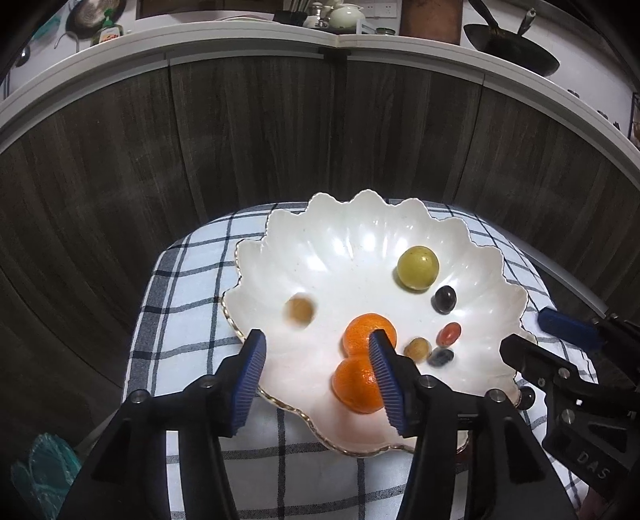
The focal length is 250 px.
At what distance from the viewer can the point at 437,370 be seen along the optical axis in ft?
0.634

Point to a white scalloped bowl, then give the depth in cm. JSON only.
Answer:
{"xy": [348, 244], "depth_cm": 29.0}

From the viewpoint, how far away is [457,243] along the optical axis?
0.260 meters

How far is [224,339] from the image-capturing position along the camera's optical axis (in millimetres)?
215

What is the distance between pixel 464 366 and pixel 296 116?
0.588 m

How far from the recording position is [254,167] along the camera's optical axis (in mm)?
495

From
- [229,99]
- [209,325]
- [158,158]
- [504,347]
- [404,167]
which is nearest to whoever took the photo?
[504,347]

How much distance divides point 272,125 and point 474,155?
1.488ft

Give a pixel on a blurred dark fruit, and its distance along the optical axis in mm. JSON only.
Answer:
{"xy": [440, 357], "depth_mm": 197}

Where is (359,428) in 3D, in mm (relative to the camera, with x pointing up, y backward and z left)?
(-108, -144, -29)

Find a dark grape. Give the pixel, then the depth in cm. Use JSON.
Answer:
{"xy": [444, 299], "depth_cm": 23.0}

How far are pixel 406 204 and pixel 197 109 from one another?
1.230ft

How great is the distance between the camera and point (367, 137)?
22.40 inches

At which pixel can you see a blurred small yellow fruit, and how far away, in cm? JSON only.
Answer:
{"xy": [299, 310], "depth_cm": 23.5}

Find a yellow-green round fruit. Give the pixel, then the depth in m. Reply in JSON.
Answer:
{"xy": [418, 267], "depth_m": 0.238}

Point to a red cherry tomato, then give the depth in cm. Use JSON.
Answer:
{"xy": [449, 334], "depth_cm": 20.5}

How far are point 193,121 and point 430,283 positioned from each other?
44.0 centimetres

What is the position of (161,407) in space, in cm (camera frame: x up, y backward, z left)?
(-4.6, -6.2, 5.3)

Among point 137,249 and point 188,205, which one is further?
point 188,205

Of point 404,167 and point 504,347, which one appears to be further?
point 404,167

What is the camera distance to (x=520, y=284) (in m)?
0.271

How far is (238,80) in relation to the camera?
0.339 m

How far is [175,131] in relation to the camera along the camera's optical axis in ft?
1.028
